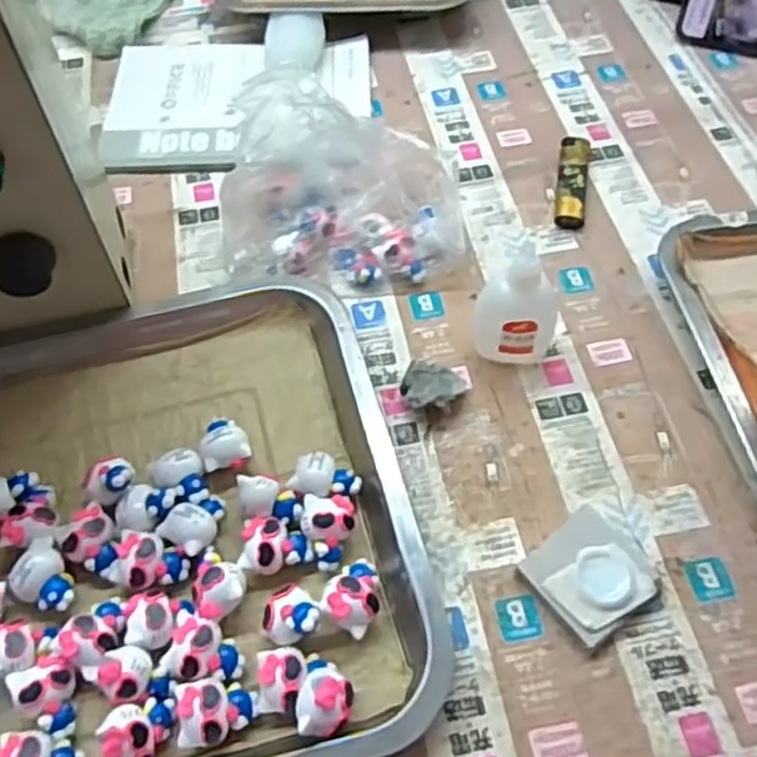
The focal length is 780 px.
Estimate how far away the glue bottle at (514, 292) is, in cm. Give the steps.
Edges: (530, 236), (504, 365)
Physical size ≈ 7.1 cm
Size in the image = √((530 − 504)² + (365 − 236)²) = 132 px
Depth = focal length × physical size ÷ size in the image = 780 × 7.1 ÷ 132 = 42.0 cm
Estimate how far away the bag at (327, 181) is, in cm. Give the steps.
Edges: (221, 186), (457, 187)
Physical size ≈ 14.5 cm
Size in the image = √((457 − 221)² + (187 − 186)²) = 236 px
Depth = focal length × physical size ÷ size in the image = 780 × 14.5 ÷ 236 = 47.9 cm
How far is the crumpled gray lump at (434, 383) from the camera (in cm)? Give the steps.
Edges: (399, 386), (470, 386)
Physical size ≈ 4.0 cm
Size in the image = 470 − 399 = 71 px
Depth = focal length × physical size ÷ size in the image = 780 × 4.0 ÷ 71 = 43.9 cm
